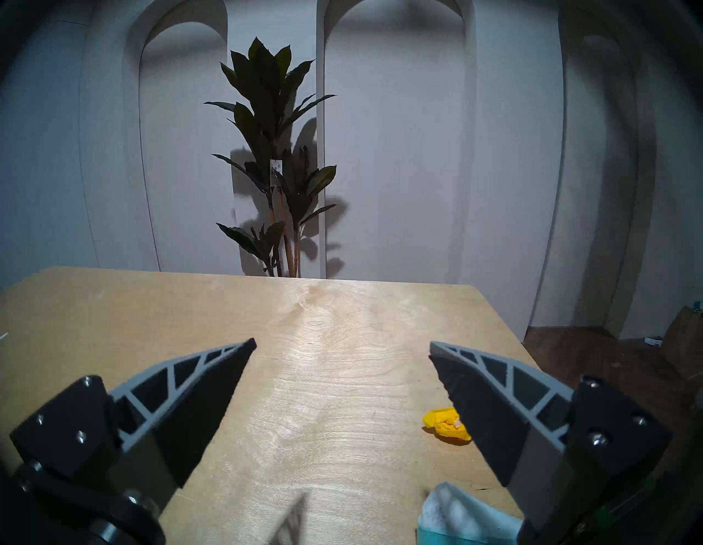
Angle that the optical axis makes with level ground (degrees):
21
